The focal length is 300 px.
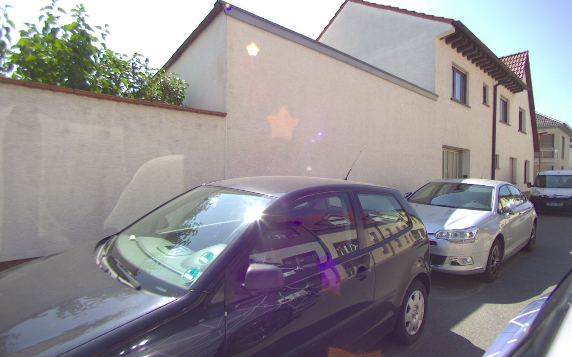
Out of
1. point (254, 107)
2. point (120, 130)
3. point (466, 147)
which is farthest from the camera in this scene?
point (466, 147)

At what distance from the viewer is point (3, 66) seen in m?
3.54

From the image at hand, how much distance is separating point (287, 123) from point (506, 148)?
14323 mm

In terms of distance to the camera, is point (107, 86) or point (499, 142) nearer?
point (107, 86)

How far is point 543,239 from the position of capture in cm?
715

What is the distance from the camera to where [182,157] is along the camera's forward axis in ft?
13.4

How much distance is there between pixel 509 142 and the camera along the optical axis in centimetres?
1483

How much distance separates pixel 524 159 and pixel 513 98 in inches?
159

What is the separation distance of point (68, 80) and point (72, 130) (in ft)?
3.58

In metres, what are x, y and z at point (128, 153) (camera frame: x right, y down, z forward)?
(-1.88, -0.25, 3.62)

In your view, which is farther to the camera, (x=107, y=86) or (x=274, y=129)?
(x=274, y=129)

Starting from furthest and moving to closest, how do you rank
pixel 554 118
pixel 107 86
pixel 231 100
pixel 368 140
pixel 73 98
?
pixel 554 118 > pixel 368 140 > pixel 231 100 > pixel 107 86 > pixel 73 98

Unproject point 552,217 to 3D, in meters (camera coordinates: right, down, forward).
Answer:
(9.97, 1.52, 10.91)

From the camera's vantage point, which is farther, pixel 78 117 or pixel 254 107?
pixel 254 107

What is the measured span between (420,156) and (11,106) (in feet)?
28.9

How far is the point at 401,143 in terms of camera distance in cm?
789

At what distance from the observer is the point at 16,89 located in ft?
9.69

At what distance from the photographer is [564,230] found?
8.44 meters

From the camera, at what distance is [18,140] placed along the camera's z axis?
2.97 m

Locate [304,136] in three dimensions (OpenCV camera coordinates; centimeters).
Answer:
(43, -71, 560)

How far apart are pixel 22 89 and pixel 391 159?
7088mm

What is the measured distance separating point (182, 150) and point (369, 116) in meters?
4.55

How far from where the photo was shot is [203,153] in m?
4.27
